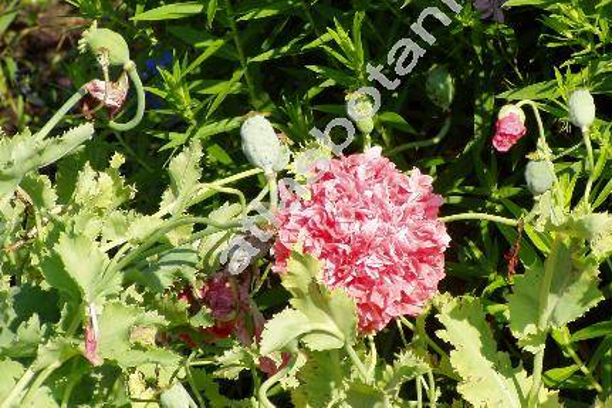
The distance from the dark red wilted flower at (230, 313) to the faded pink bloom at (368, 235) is 111 mm.
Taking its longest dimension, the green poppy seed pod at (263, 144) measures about 31 mm.
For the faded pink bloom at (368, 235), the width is 89 mm.
